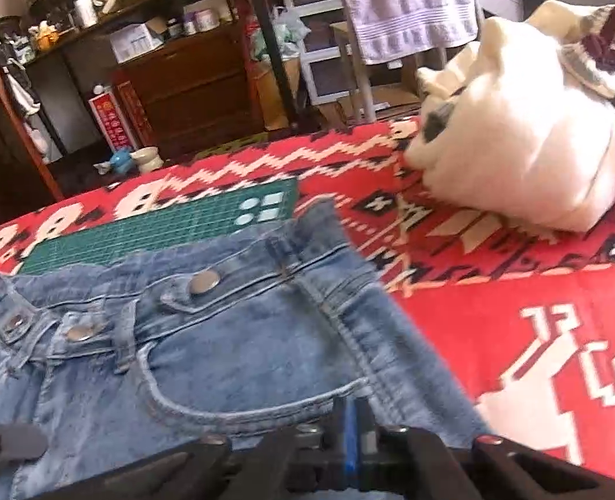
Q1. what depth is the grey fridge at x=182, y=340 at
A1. No grey fridge in this image

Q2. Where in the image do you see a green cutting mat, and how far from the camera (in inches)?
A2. x=163, y=225, 13.5 inches

